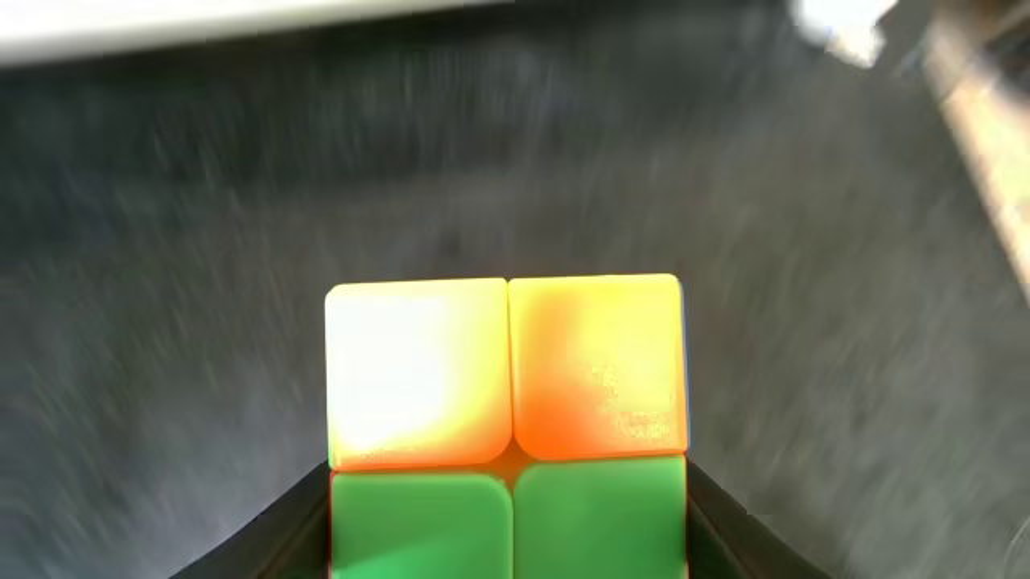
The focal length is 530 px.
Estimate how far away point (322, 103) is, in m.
0.258
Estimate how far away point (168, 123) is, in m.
0.248
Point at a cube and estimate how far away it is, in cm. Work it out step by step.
Position in the image: (599, 375)
Edge pixels: (595, 277), (602, 457)
Span in the image = sqrt((602 - 595)^2 + (457 - 277)^2) = 180 px
Physical span: about 2.8 cm
Depth = focal length * physical span / span in the image = 530 * 2.8 / 180 = 8.2 cm
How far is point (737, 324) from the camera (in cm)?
25.4
